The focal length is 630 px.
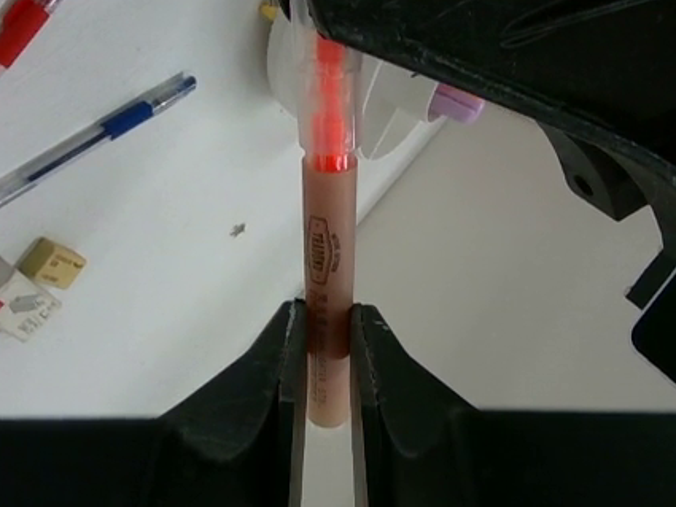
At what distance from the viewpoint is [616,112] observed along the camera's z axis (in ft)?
0.393

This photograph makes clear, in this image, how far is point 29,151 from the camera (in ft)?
0.985

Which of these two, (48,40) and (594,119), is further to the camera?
(48,40)

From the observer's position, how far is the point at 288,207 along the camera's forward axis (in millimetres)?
619

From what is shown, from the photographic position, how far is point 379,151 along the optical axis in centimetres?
45.1

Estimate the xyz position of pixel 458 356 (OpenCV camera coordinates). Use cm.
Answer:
(14.7, 12.5, 77.2)

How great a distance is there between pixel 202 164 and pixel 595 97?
0.355 meters

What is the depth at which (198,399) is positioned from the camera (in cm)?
8.8

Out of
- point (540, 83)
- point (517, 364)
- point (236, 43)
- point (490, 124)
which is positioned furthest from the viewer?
point (490, 124)

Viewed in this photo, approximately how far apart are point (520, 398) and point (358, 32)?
2.336 feet

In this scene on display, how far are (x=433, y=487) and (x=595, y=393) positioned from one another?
777 mm

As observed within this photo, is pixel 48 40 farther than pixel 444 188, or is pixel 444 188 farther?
pixel 444 188

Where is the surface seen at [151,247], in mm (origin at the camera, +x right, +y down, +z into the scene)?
(-132, -5, 444)

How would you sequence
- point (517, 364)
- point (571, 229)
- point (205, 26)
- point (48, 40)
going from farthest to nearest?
1. point (571, 229)
2. point (517, 364)
3. point (205, 26)
4. point (48, 40)

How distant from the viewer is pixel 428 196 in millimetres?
883

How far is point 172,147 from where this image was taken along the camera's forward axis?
0.397m

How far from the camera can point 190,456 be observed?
42mm

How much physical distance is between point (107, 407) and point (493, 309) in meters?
0.481

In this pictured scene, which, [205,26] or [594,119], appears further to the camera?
[205,26]

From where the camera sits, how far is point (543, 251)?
839 millimetres

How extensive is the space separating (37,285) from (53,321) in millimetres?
61

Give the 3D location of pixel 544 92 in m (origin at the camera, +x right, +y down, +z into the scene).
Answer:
(0.038, -0.029, 0.113)

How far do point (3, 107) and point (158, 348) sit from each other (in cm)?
31.4
